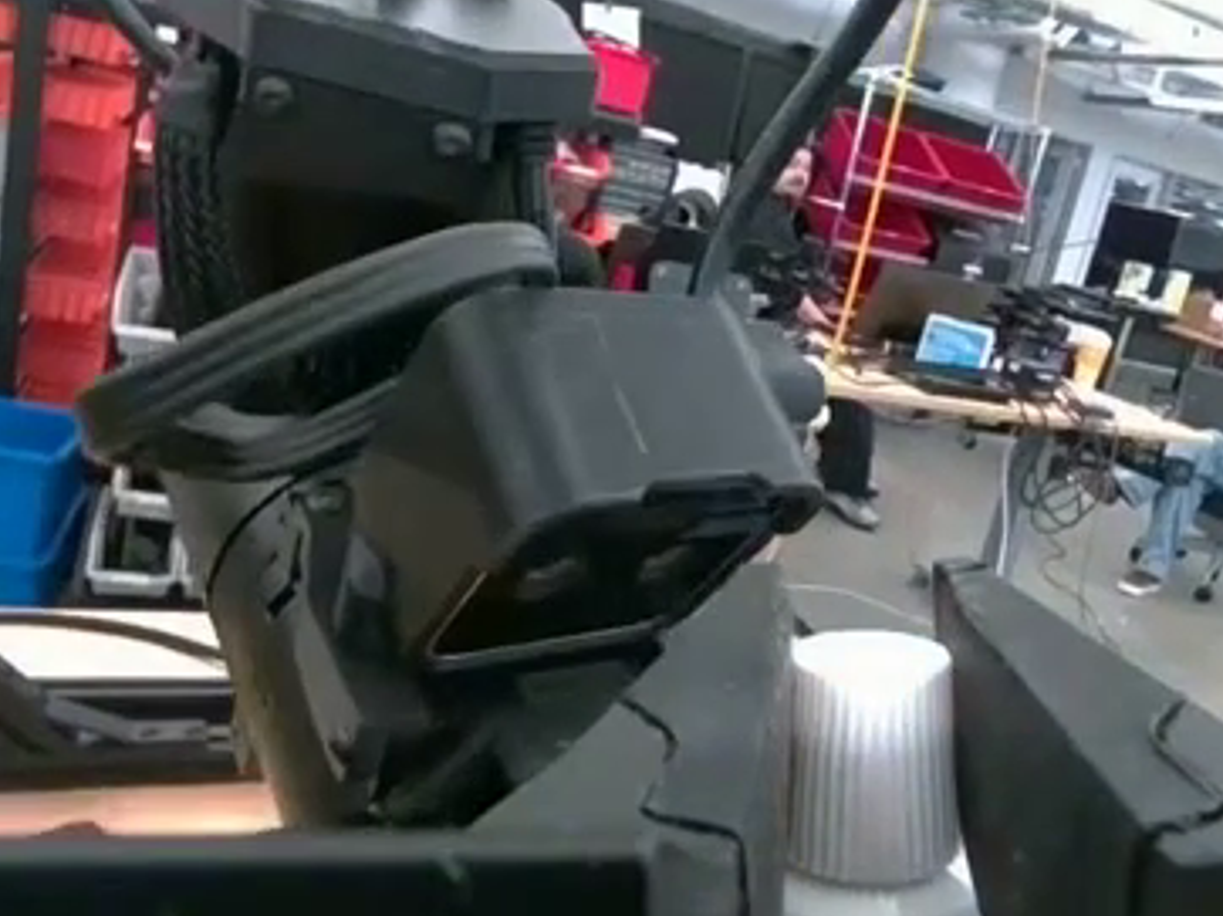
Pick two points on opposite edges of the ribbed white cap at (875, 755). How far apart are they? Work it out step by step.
True size: about 2.1 cm
Endpoints: (875, 633), (875, 883)
Size in the image = 883 - 633 = 250 px
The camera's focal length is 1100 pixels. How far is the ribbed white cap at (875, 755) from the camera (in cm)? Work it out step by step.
Distance from the camera = focal length * true size / size in the image = 1100 * 2.1 / 250 = 9.2 cm
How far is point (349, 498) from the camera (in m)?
0.156
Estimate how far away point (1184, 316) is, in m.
5.193
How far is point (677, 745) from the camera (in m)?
0.068
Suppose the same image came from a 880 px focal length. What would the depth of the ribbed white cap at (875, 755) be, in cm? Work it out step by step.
Distance from the camera = focal length * true size / size in the image = 880 * 2.1 / 250 = 7.4 cm
